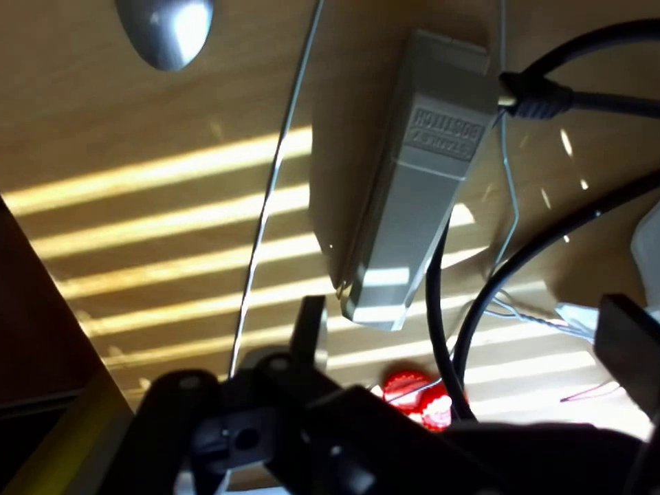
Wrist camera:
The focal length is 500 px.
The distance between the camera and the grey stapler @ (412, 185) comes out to one hundred ninety-seven millimetres.
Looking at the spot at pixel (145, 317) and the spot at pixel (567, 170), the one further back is the spot at pixel (145, 317).
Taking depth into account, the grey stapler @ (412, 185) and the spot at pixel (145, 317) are one hundred eighty-five millimetres apart.
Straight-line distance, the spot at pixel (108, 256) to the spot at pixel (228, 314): seventy-one millimetres.
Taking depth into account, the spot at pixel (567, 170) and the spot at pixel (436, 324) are one hundred four millimetres apart.
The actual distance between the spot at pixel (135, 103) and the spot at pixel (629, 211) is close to two hundred fifty millimetres.
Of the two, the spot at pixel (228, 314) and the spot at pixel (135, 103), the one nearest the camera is the spot at pixel (135, 103).
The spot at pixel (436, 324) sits two hundred seventy millimetres from the camera.
